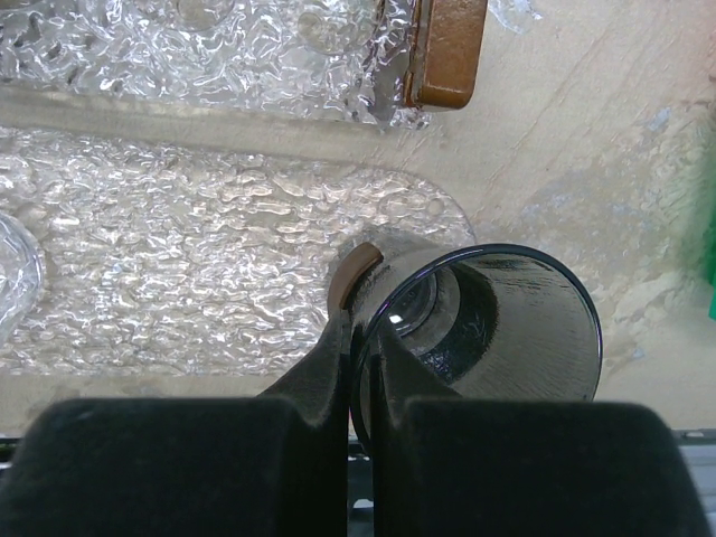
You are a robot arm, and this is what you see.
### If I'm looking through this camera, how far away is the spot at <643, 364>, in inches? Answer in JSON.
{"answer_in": 11.7}

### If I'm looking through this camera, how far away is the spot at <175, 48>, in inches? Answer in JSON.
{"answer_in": 7.4}

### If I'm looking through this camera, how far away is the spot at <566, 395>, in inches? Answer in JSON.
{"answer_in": 5.8}

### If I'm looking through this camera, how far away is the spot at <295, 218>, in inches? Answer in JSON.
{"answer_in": 8.7}

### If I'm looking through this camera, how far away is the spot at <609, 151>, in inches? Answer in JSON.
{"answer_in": 9.6}

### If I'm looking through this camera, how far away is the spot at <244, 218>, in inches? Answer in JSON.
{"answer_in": 8.5}

